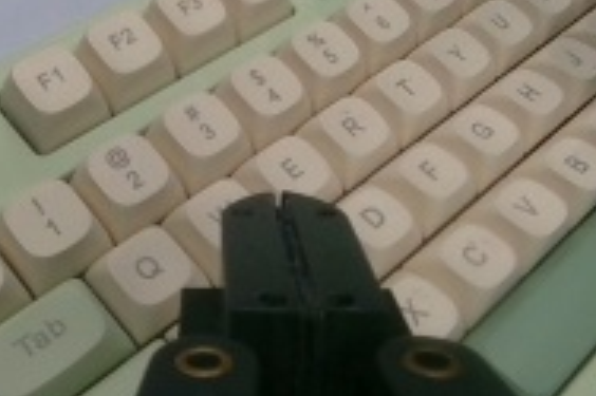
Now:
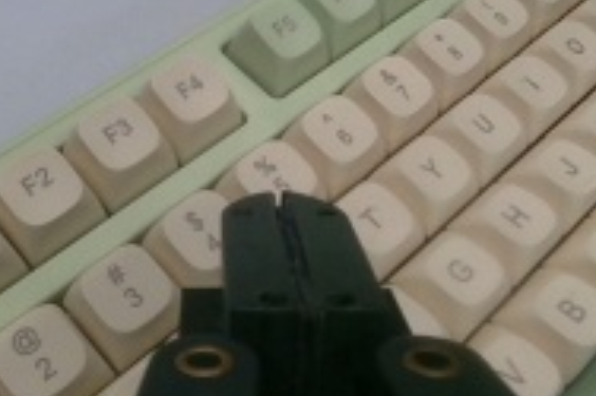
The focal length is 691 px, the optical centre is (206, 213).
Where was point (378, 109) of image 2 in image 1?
[411, 3]
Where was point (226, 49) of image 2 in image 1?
out of view
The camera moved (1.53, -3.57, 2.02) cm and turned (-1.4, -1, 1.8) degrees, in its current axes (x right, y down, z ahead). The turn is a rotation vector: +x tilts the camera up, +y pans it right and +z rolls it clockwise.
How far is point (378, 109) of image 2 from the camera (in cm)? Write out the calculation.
In image 1: (411, 3)
Lens distortion: small
Corrected for the turn = (411, 3) rotated by (1.4, 1, -1.8) degrees = (419, -23)
Parallax in y = -23 - 109 = -132 px
Pixels from centre = -23 - 213 = -236 px
Depth = (focal length * move down - pixels from centre * move ahead) / parallax = (691 * (-3.57) - (-236) * 2.02) / (-132) = (-2466.87 - (-476.72)) / (-132) = -1990.15 / (-132) = 15.1 cm
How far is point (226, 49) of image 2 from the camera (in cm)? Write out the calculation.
In image 1: out of view, so can't triangulate
Depth by eye: about 16.3 cm
